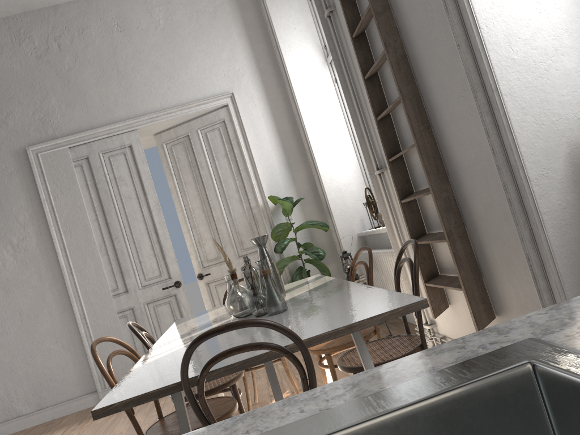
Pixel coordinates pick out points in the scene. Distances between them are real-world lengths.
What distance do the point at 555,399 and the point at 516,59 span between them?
1.87 metres

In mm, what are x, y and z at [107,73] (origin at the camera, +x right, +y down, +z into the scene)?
(-2079, -1696, 5735)

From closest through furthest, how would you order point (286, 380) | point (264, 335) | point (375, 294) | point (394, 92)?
point (264, 335)
point (375, 294)
point (394, 92)
point (286, 380)

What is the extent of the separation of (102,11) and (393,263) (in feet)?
14.4

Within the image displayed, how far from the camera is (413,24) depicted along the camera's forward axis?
7.91 feet

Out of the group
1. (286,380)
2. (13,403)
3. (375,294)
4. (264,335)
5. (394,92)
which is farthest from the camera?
(13,403)

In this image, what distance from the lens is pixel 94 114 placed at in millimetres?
5688

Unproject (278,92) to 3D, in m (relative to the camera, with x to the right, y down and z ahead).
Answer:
(-0.14, -1.53, 5.93)

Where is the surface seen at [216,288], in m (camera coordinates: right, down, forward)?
(-0.89, 0.80, 6.05)

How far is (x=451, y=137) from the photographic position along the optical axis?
239cm

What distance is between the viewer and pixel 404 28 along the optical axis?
2.52 meters

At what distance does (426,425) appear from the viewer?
0.36 metres

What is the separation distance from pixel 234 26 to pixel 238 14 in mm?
153

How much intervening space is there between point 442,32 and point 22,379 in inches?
214

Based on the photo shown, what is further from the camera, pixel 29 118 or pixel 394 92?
pixel 29 118

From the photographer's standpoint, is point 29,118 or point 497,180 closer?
point 497,180

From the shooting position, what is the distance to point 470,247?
2491 millimetres

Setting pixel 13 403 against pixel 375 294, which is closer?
pixel 375 294

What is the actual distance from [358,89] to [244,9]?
123 inches

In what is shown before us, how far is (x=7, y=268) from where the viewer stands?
18.0ft

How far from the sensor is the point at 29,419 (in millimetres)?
5371

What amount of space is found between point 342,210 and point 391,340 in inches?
119

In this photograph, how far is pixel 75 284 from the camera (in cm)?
553
